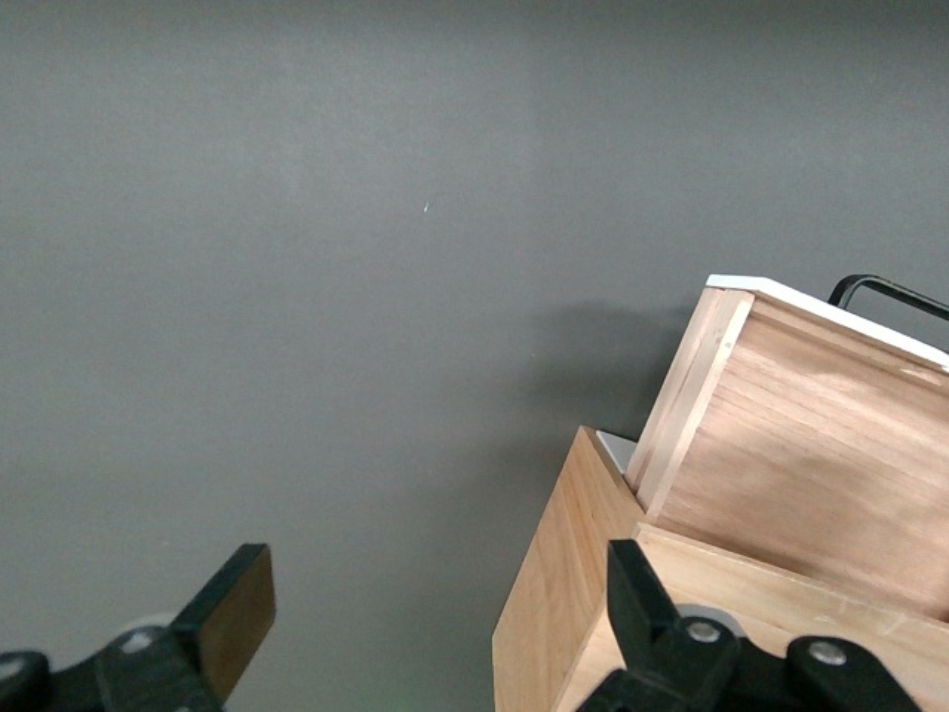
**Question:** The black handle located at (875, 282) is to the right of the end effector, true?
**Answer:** yes

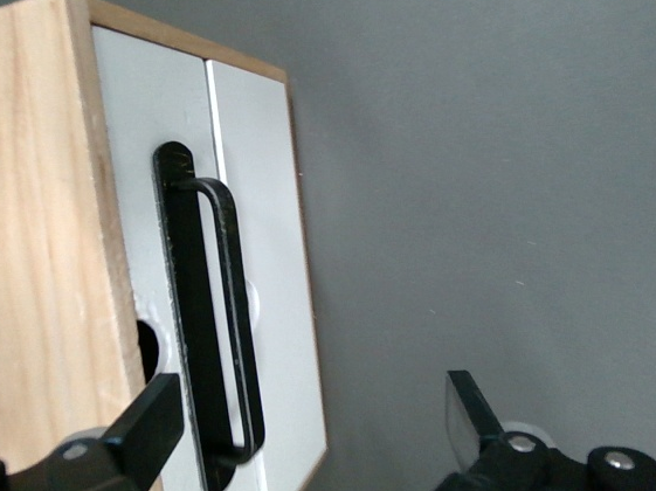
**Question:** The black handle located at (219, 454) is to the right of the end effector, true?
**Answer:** no

